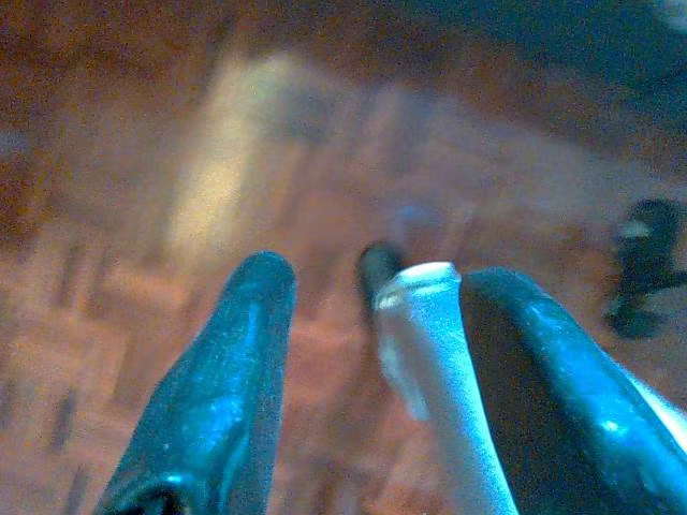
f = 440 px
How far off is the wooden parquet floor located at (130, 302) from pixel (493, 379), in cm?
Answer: The vector from pixel (493, 379) to the wooden parquet floor located at (130, 302) has a length of 62.9 centimetres.
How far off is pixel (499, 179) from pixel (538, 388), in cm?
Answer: The vector from pixel (538, 388) to pixel (499, 179) has a length of 60.6 centimetres.
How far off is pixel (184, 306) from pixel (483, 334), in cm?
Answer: The vector from pixel (483, 334) to pixel (184, 306) has a length of 58.9 centimetres.
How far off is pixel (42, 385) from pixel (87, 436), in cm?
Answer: The vector from pixel (87, 436) to pixel (42, 385) has a length of 10.1 centimetres.
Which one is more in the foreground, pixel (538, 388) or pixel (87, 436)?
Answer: Measured from the camera, the closer of pixel (538, 388) and pixel (87, 436) is pixel (538, 388).
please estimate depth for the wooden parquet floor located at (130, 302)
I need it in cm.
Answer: The picture puts the wooden parquet floor located at (130, 302) at a depth of 61.4 centimetres.
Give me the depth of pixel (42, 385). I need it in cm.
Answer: From the lens, pixel (42, 385) is about 63.0 centimetres away.
